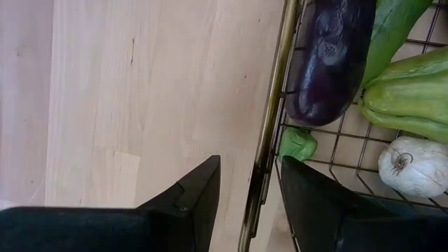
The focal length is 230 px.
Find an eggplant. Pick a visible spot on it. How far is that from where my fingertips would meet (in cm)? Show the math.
Where the fingertips would meet: pixel (246, 168), depth ≈ 11.0 cm
Eggplant: pixel (327, 84), depth ≈ 13.3 cm
Forward = object depth − fingertip depth = 13.3 − 11.0 = 2.3 cm
Right of the fingertips ≈ 5.0 cm
Down from the fingertips ≈ -4.5 cm
Total distance = √(forward² + right² + down²) = √(2.3² + 5.0² + (-4.5)²) = 7.1 cm
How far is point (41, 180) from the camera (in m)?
0.225
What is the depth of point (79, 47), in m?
0.199
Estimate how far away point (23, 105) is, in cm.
21.1
